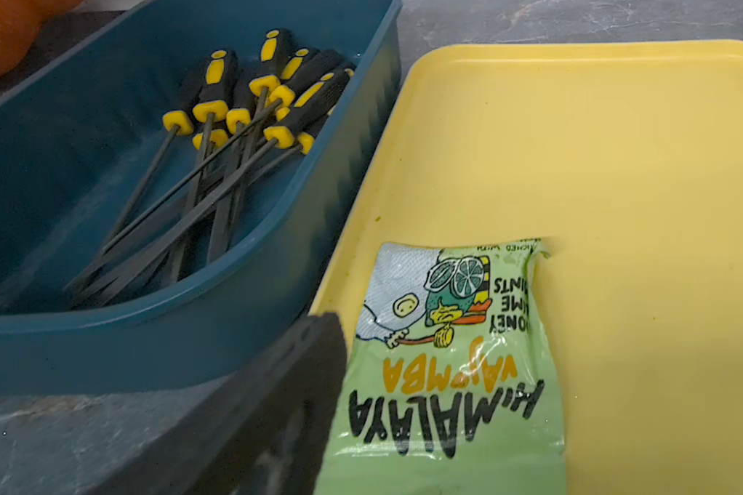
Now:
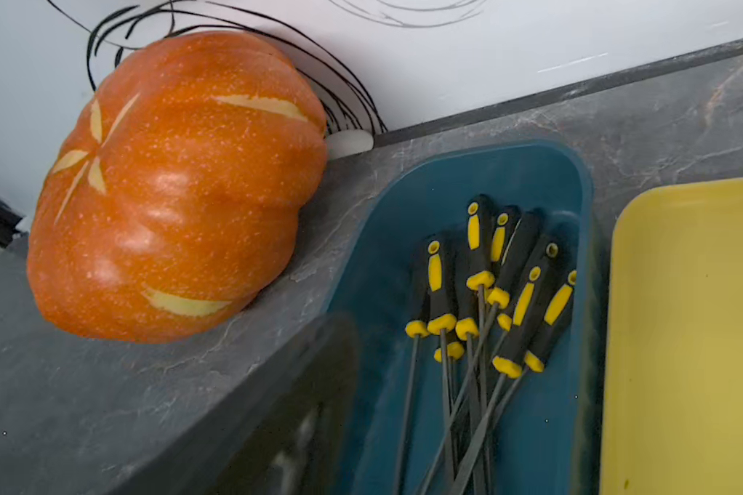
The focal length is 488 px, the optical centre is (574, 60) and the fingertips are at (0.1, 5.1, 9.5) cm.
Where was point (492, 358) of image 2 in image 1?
[264, 132]
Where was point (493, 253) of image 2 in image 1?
[284, 72]
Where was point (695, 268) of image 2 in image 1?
[477, 96]
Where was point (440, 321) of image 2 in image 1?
[210, 105]
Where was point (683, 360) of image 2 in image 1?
[451, 145]
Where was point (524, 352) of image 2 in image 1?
[300, 131]
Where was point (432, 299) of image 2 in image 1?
[206, 91]
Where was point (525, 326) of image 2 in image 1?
[308, 108]
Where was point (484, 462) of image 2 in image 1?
[230, 203]
